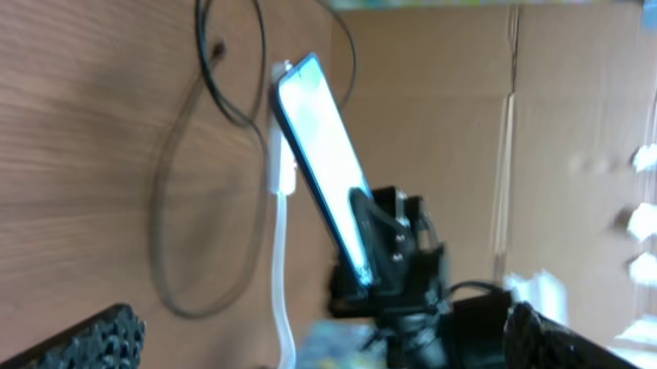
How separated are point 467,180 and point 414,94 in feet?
0.82

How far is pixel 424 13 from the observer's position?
0.96 meters

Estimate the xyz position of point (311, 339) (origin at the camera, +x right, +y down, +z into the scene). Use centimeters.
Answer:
(-4.7, 42.3, 104.7)

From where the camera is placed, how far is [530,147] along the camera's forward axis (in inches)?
36.11

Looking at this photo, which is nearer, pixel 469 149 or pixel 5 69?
pixel 5 69

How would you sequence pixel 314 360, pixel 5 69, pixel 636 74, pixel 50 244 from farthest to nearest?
1. pixel 314 360
2. pixel 636 74
3. pixel 50 244
4. pixel 5 69

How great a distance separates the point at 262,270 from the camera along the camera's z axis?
0.61m

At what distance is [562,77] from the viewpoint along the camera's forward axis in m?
0.90

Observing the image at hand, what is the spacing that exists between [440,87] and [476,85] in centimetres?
8.4

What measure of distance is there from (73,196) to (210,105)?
0.656 ft

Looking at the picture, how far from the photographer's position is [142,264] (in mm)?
333

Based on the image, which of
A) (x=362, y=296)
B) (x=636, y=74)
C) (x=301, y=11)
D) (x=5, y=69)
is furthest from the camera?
(x=636, y=74)

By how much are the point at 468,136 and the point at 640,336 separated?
0.61 meters

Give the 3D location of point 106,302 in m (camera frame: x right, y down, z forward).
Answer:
(-0.171, 0.091, 0.294)

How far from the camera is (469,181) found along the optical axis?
3.100 feet

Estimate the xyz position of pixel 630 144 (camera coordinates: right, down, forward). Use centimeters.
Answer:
(68.9, -9.1, 87.4)

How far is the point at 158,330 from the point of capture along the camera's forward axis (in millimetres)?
360

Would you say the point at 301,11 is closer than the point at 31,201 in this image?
No

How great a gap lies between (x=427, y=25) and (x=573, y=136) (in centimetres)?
43.5

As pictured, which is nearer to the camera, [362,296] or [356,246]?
[356,246]

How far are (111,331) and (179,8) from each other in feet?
1.18

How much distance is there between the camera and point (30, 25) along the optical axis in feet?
0.75

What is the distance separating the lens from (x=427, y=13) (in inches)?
37.92
